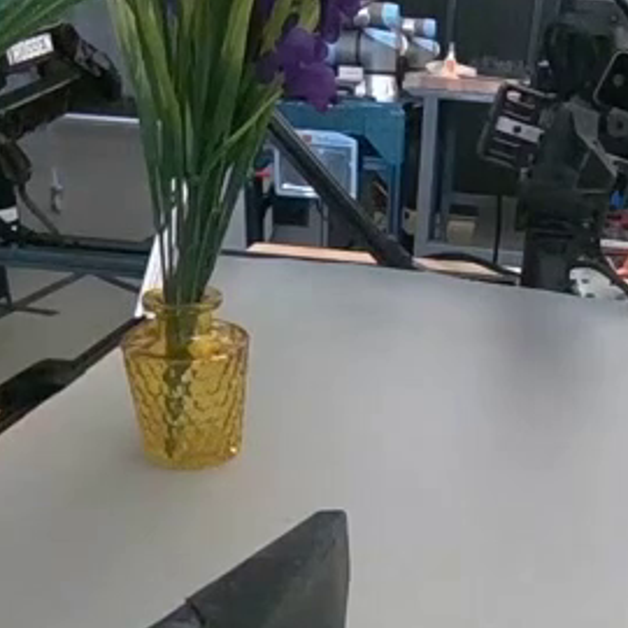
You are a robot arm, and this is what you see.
the yellow vase overall length: 10 cm
depth of the yellow vase: 43 cm
the yellow vase span across: 7 cm
